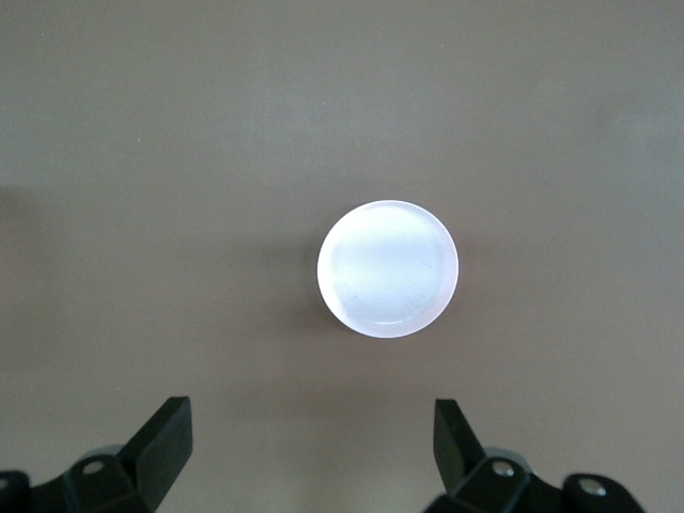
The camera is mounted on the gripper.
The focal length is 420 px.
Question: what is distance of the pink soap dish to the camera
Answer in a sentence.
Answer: I don't see any pink soap dish in this image.

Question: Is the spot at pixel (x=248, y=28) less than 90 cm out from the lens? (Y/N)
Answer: Y

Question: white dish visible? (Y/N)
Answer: Y

